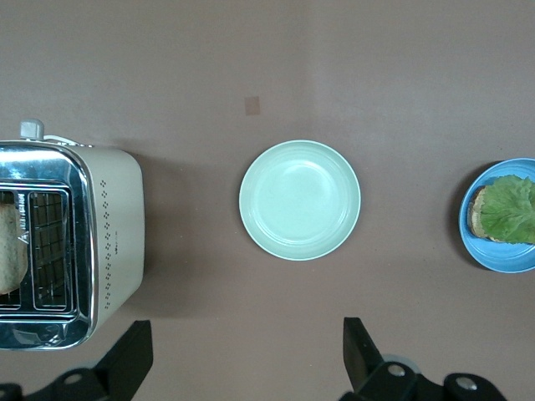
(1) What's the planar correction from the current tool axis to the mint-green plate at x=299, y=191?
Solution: Right by 5.9 cm, up by 4.9 cm.
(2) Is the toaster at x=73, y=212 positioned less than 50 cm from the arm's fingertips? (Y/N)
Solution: Y.
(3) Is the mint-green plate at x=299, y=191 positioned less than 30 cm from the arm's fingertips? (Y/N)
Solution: N.
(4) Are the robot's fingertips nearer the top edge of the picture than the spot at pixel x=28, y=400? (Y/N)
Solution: Y.
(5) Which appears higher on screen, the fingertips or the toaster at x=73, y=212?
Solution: The toaster at x=73, y=212.
